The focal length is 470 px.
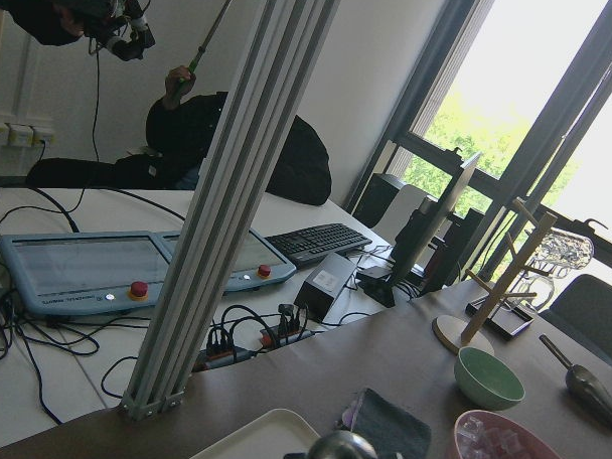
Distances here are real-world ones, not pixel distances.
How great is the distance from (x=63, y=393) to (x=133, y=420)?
0.183m

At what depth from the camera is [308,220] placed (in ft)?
5.202

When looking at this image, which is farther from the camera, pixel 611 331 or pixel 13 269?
pixel 611 331

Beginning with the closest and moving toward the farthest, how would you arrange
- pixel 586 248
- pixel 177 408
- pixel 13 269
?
pixel 177 408, pixel 13 269, pixel 586 248

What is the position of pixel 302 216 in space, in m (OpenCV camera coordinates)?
(-0.012, -0.043, 1.588)

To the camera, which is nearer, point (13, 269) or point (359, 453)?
point (359, 453)

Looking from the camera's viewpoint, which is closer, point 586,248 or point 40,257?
point 40,257

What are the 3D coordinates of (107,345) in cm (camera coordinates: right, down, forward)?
(-32.0, 18.8, 75.7)

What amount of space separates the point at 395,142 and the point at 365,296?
84.94 inches

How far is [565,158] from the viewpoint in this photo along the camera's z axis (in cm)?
132.3

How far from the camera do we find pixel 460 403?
84.2 centimetres

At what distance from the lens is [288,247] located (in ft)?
4.213

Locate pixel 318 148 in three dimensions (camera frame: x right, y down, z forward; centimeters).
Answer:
(4.8, -30.7, 177.0)

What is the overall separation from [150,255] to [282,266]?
1.061ft

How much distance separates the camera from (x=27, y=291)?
0.743 m

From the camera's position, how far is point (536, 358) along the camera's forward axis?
3.720ft

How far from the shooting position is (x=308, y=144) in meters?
1.767

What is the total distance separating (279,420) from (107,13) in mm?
793

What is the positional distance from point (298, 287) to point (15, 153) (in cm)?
176.8

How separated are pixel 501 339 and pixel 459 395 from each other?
35.0 cm

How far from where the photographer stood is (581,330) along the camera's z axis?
2088 millimetres

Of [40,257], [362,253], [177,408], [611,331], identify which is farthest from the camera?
[611,331]

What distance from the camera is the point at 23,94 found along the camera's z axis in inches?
81.70
